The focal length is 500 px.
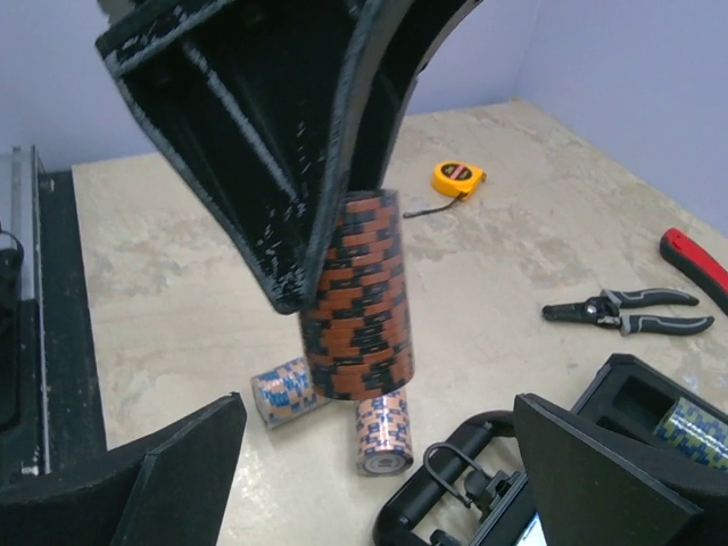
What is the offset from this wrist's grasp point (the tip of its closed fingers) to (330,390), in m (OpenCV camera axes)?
(-0.016, 0.002, 0.020)

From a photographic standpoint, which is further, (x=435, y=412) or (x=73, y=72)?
(x=73, y=72)

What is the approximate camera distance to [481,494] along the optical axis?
30.1 cm

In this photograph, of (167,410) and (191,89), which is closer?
(191,89)

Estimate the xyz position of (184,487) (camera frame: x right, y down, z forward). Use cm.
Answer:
(-3.6, 4.3, 10.0)

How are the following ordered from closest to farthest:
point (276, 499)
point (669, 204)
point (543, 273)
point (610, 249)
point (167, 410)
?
point (276, 499) → point (167, 410) → point (543, 273) → point (610, 249) → point (669, 204)

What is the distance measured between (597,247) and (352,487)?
0.40 m

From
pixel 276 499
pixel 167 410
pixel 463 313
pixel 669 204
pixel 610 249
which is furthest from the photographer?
pixel 669 204

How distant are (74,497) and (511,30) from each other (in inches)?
34.75

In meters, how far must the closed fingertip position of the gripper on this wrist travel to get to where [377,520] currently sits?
0.21

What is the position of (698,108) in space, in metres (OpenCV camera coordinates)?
(0.421, -0.206, 0.597)

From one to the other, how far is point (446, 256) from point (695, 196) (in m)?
0.37

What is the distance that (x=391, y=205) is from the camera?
0.16m

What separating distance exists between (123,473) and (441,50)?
0.79m

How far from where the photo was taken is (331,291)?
154 millimetres

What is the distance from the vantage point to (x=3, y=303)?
1.381 ft

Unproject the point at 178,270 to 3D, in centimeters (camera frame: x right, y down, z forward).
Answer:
(-18.1, -0.3, 49.0)

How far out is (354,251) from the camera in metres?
0.15

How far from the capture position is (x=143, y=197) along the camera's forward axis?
57.1 cm

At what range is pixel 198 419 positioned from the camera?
0.11 m

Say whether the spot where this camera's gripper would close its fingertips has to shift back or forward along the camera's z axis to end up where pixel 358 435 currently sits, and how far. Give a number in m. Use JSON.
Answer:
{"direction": "forward", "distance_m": 0.194}

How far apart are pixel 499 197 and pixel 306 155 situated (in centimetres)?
52.9

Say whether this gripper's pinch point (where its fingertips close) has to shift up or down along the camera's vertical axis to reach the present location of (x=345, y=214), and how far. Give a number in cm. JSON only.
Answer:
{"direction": "up", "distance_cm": 5.5}

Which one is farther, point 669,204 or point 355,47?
point 669,204

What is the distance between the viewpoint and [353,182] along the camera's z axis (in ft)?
0.59

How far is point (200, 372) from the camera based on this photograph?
40.5cm

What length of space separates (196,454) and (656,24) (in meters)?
0.76
